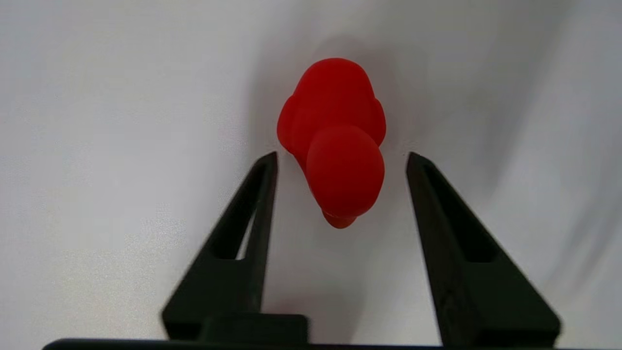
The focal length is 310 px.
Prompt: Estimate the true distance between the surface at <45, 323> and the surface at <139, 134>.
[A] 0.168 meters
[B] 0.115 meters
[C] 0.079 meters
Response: B

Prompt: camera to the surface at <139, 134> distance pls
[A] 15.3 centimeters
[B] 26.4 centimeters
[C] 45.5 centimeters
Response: A

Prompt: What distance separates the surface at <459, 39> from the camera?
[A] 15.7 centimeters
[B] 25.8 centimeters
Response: A

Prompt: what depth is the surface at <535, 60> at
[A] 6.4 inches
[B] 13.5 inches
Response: A

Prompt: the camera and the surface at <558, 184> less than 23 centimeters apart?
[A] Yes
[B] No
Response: A

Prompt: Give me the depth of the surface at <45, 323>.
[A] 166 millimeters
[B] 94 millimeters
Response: A

